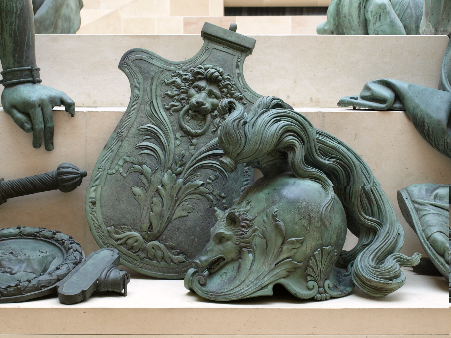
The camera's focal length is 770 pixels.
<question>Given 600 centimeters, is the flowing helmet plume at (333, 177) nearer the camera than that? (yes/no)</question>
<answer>yes</answer>
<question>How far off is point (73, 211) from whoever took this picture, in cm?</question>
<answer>327.2</answer>
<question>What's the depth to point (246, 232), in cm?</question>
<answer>271.8</answer>
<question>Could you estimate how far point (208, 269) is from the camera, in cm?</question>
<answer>276.7</answer>
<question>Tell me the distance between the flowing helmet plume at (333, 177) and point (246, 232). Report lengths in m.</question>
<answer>0.429</answer>
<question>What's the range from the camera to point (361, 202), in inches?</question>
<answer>113.9</answer>
